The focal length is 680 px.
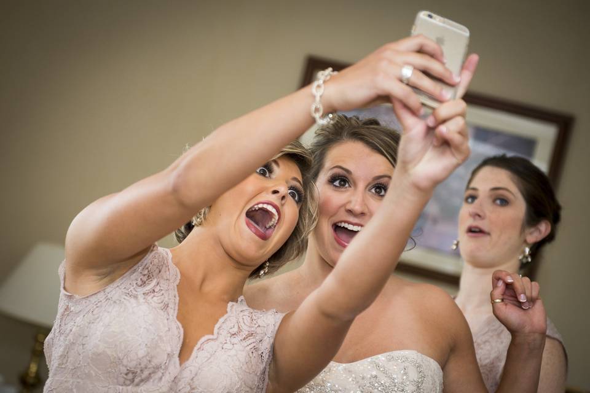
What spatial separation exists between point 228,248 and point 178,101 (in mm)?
2539

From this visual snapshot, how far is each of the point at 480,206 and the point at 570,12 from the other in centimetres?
186

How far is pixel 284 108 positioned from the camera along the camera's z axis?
115 cm

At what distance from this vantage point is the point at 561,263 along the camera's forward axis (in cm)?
382

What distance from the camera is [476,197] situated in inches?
108

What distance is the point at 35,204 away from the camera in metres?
3.99

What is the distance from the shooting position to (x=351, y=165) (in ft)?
6.62

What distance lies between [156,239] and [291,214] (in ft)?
1.44

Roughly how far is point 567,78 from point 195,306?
307cm

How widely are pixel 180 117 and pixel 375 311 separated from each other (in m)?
2.35

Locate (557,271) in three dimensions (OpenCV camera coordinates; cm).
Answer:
(147, 42, 382)

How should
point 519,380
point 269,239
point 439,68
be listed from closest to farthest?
point 439,68, point 269,239, point 519,380

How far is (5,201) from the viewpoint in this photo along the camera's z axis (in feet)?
13.0

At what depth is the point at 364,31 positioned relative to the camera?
397cm

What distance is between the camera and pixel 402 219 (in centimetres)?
116

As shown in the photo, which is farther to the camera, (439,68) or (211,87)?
(211,87)

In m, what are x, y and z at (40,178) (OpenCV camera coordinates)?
(-1.49, -0.10, 3.99)

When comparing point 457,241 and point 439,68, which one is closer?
point 439,68

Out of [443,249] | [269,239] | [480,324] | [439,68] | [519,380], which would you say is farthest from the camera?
[443,249]

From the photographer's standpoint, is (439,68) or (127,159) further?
(127,159)

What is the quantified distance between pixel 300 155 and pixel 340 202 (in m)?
0.24

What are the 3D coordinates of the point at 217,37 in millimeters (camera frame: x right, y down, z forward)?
(-453, -934, 4012)

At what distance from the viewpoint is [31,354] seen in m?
3.90
